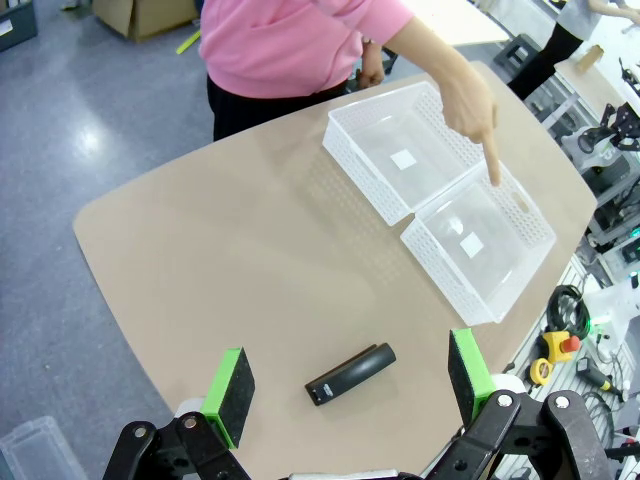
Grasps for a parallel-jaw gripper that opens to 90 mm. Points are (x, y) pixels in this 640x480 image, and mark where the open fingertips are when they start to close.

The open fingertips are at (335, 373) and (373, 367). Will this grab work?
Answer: No

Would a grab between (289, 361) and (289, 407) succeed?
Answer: No

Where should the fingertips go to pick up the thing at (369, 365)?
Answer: [[338, 357], [356, 390]]

